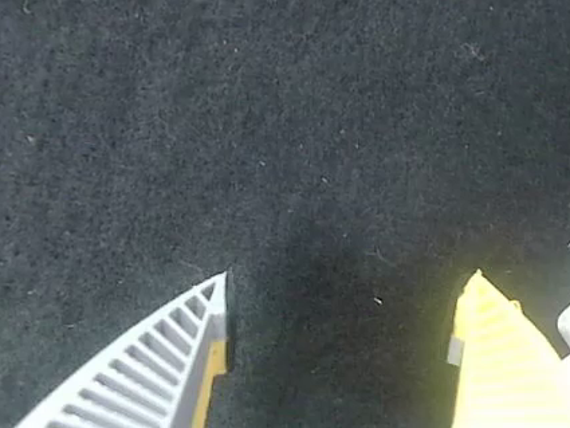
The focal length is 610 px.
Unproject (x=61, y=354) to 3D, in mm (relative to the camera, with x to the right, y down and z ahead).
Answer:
(-53, 33, 147)

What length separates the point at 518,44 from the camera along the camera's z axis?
157 mm

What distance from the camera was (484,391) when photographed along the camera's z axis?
92 millimetres

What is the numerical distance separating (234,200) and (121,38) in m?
0.049

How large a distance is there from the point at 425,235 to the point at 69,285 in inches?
3.47

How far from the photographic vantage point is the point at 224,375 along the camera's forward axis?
0.487 ft

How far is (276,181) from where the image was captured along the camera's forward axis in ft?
0.498

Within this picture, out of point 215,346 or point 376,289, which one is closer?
point 215,346

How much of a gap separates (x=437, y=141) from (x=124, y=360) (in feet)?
0.313

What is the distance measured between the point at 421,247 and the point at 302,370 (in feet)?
0.139

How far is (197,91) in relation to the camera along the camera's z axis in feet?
0.499

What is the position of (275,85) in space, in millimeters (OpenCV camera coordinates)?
(-2, -32, 153)

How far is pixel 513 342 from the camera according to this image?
101mm

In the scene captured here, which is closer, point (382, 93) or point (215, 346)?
point (215, 346)

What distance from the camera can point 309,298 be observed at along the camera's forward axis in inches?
5.92

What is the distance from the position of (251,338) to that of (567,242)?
0.274 feet

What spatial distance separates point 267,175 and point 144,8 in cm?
5.2

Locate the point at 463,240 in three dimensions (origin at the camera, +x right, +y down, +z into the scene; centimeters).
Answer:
(4.5, 0.7, 15.3)

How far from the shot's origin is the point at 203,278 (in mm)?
150

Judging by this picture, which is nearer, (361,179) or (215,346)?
(215,346)

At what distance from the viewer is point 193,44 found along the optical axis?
153 millimetres
